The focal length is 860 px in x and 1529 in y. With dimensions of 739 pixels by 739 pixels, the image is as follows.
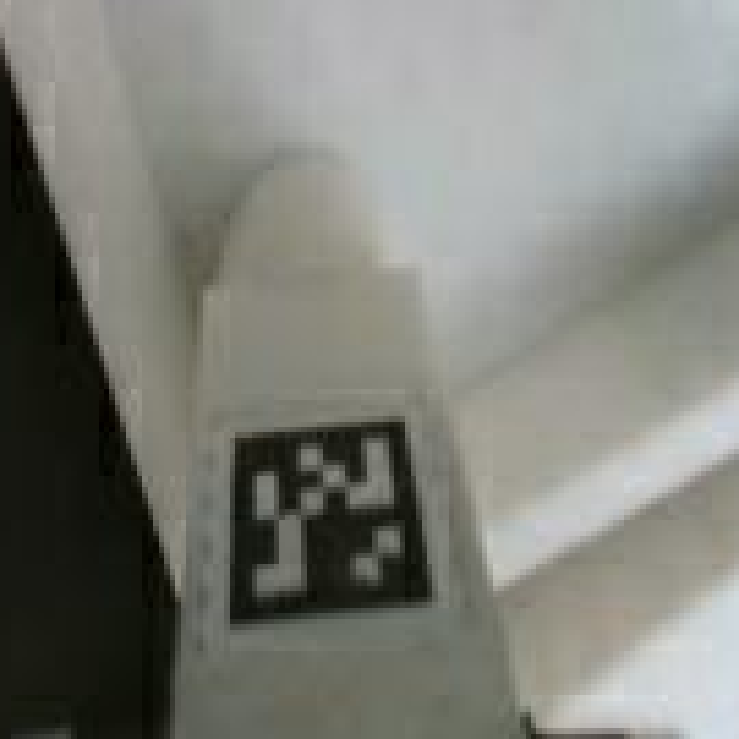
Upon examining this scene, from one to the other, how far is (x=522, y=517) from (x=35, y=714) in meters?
0.099

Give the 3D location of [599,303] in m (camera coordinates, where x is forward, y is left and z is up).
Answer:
(0.157, -0.040, 0.007)

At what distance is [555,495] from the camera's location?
0.148m

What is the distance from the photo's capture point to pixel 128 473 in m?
0.159

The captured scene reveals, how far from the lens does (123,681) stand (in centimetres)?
17.1

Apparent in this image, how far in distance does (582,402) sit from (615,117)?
27mm

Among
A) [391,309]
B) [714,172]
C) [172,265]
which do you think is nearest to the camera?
[391,309]

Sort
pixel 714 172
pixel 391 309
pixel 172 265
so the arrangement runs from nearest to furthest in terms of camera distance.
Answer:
pixel 391 309
pixel 172 265
pixel 714 172

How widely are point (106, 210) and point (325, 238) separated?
34mm

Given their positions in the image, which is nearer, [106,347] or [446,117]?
[106,347]

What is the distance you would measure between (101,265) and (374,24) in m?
0.050

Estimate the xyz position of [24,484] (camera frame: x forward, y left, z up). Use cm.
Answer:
(15.7, 6.4, -1.2)

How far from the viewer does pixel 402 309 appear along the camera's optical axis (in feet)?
0.323

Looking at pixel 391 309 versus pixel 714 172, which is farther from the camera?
pixel 714 172

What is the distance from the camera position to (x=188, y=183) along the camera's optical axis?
0.140 m

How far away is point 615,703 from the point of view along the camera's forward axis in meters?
0.147

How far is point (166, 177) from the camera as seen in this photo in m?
0.140

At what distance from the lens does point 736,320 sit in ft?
0.500

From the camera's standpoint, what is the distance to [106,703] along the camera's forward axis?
0.172 metres

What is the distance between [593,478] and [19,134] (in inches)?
3.98

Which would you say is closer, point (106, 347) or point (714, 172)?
point (106, 347)

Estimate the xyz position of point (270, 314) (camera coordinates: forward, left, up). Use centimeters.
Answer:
(9.8, 1.1, 0.4)
